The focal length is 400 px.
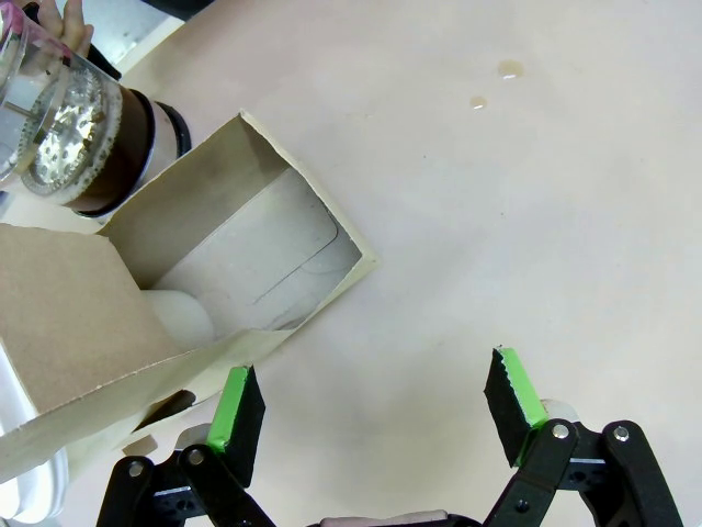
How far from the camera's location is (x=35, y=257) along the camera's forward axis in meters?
0.112

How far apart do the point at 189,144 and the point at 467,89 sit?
199mm

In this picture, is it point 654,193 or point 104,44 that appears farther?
point 104,44

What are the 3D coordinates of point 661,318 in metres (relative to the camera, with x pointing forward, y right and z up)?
(0.209, 0.210, -0.034)

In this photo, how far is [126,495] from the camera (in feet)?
0.238

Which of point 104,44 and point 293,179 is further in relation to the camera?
point 104,44

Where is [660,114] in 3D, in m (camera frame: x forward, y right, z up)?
(0.215, 0.231, 0.115)

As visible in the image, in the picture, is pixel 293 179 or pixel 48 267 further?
pixel 293 179

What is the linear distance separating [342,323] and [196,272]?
0.105m

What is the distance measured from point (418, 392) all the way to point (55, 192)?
0.247 metres

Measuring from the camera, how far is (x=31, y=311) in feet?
0.315

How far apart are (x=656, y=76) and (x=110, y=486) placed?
1.266 ft

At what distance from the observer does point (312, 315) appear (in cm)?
23.0

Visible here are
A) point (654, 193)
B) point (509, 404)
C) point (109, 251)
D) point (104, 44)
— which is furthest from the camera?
point (104, 44)

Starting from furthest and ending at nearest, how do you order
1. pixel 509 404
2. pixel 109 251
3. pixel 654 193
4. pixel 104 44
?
pixel 104 44 → pixel 654 193 → pixel 109 251 → pixel 509 404

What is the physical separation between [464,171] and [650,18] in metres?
0.242

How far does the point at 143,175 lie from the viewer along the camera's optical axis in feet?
0.755

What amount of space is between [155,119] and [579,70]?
0.296m

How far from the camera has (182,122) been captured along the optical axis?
26.5cm

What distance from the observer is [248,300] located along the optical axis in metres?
0.249

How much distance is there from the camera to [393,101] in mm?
244

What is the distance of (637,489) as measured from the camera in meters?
0.063

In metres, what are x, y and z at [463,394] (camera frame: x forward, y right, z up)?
(0.227, 0.068, -0.076)
